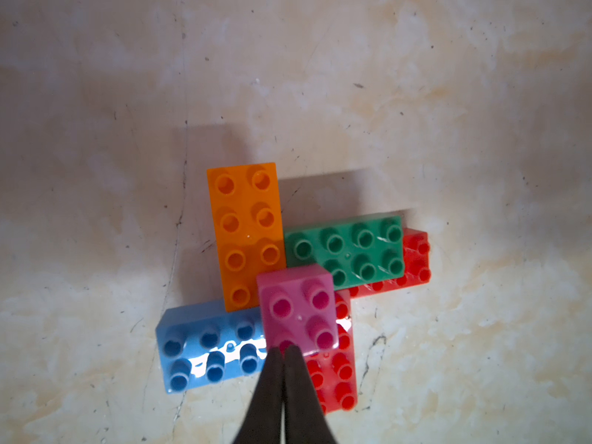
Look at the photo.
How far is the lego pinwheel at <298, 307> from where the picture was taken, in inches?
The depth is 4.0 in.
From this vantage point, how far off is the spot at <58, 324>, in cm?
13.1 cm, roughly.
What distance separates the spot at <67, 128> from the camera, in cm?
Somewhere near 12.2 cm.
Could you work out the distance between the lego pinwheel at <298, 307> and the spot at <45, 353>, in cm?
They're about 14.9 cm apart.
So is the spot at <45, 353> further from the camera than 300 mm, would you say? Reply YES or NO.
NO
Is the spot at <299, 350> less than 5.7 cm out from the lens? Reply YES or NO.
NO
